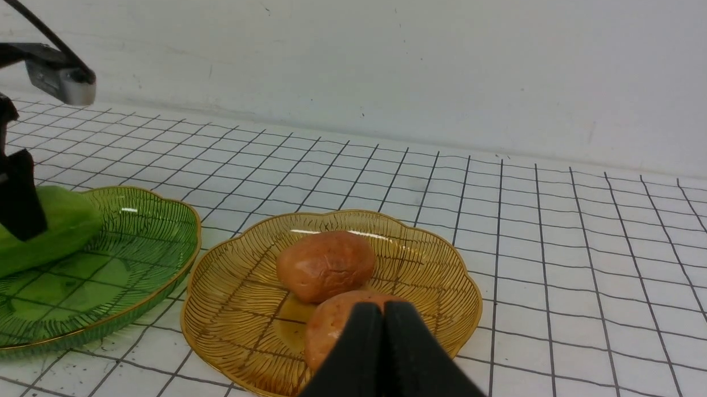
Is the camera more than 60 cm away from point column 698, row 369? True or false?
false

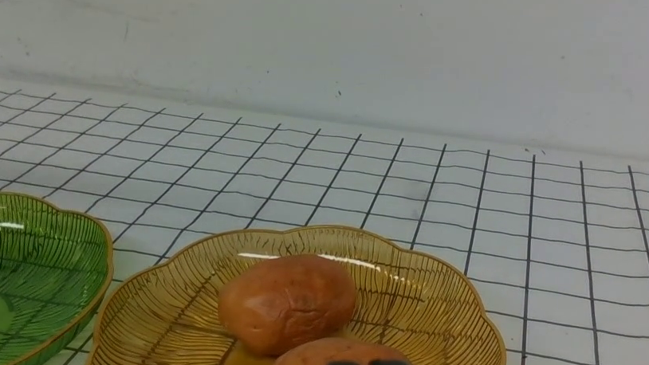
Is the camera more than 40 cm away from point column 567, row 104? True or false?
true

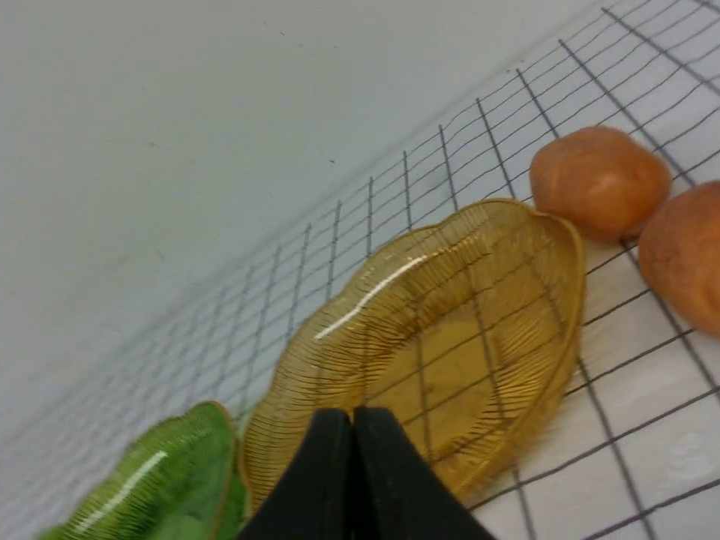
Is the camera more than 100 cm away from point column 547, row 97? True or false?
false

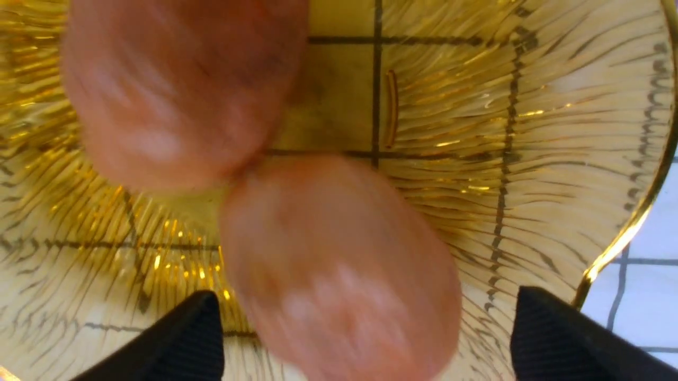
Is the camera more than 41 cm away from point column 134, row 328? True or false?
false

